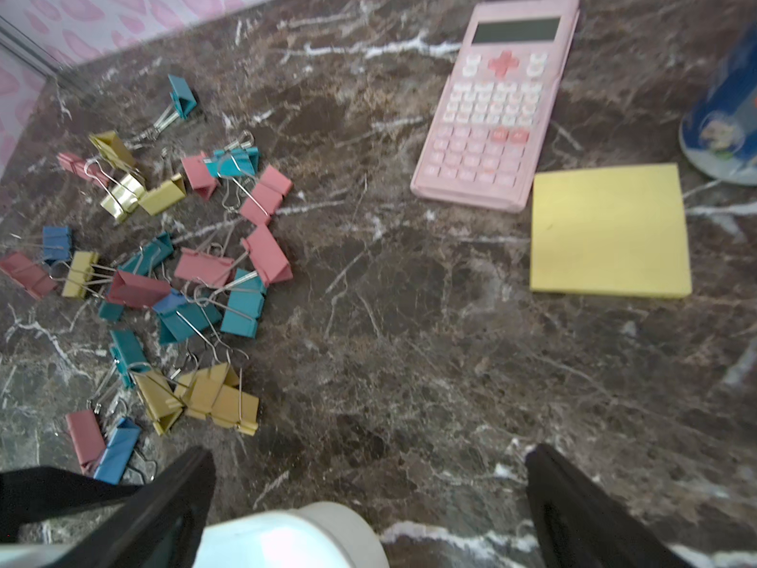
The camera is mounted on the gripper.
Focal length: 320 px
Q1. Rotate this image 180 degrees: would the binder clips then appear higher than the pink calculator?
A1. yes

Q2. Should a stitched panorama frame go on the right or left edge to reveal more space on the binder clips's side of the gripper?
A2. left

Q3. For a loop over y counting down from height-1 in top-left-origin pixel coordinates, which is reached first, the binder clips or the pink calculator?
A3. the binder clips

Q4. If the picture were mirrored vertically, on which side of the binder clips would the pink calculator show up, left or right?
A4. right

Q5. To centre the pink calculator in view, should the wrist camera pan left or right?
A5. right

